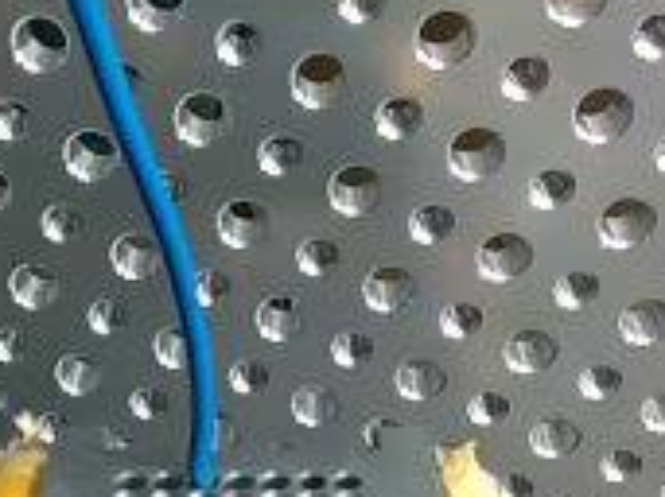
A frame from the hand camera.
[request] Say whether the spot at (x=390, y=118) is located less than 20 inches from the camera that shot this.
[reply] yes
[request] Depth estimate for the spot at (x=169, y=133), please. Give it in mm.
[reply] 193 millimetres
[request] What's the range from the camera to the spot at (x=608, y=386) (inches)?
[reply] 8.6 inches
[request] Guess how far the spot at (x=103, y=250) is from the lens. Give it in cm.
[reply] 20.2 centimetres
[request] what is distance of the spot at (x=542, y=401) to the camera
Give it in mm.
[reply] 219 millimetres
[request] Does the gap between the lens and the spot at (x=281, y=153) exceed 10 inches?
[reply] no
